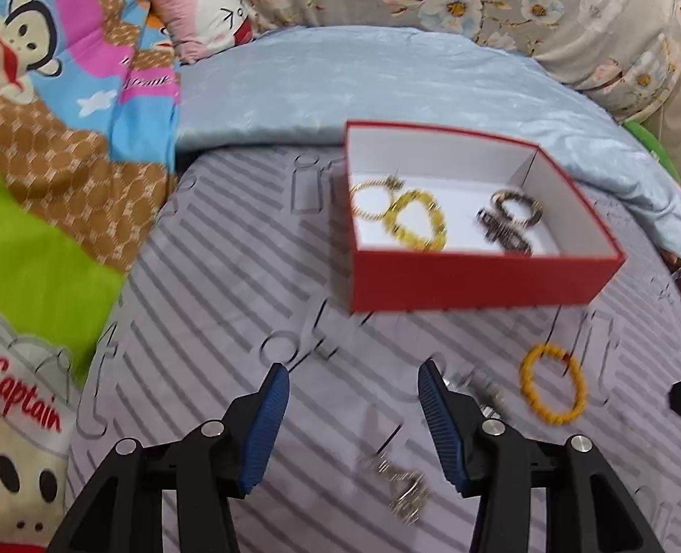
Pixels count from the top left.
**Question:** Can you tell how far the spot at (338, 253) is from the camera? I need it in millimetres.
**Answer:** About 254 mm.

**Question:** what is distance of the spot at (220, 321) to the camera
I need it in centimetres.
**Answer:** About 21.0 cm.

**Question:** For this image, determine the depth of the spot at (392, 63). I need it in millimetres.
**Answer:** About 553 mm.

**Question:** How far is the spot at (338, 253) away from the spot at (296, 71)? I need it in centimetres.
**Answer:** About 42.9 cm.

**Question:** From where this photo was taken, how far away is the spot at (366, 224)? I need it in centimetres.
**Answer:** About 27.3 cm.

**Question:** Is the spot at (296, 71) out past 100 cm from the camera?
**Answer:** No.

